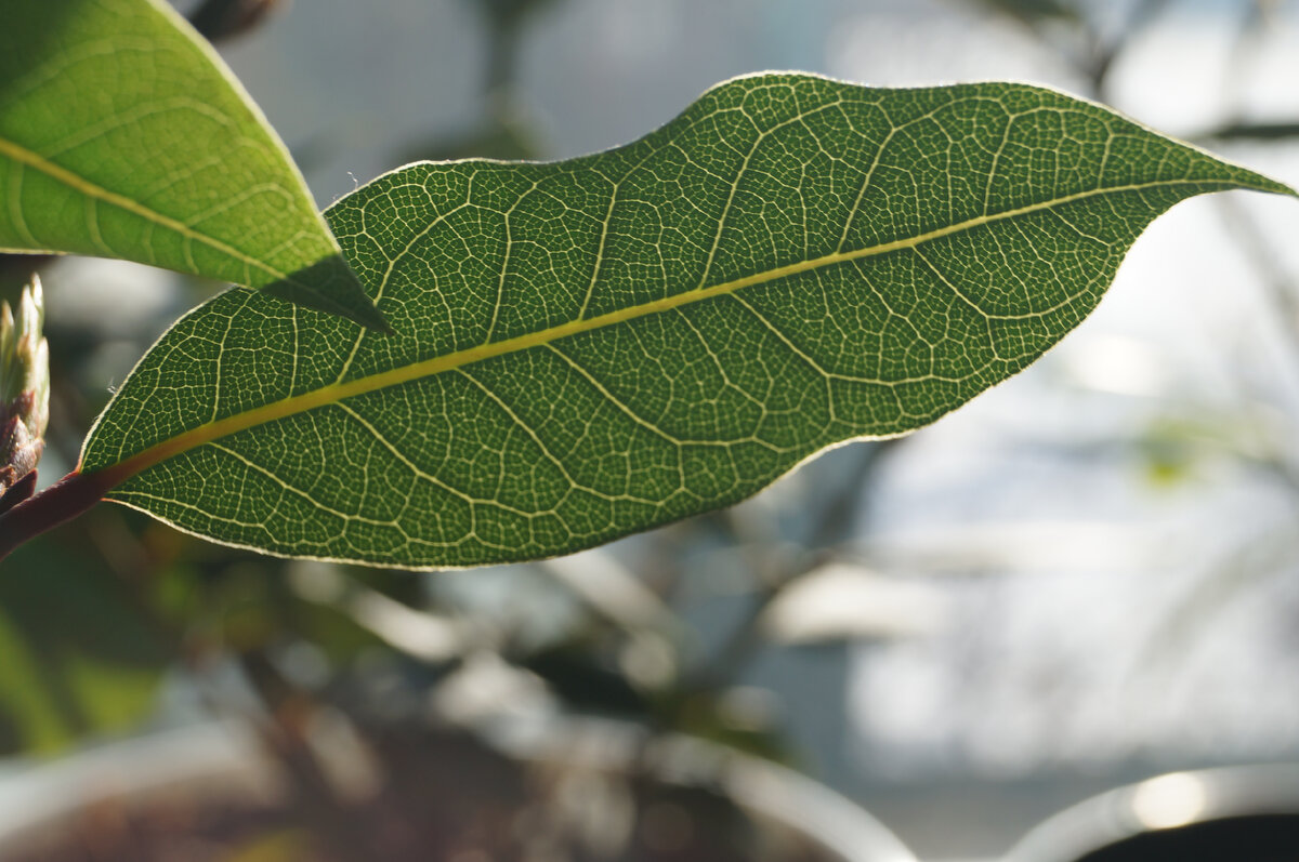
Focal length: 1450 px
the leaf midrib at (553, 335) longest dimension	7.6 centimeters
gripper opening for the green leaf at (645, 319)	2.4 centimeters
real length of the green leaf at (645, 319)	7.9 centimeters
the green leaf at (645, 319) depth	9.5 centimeters
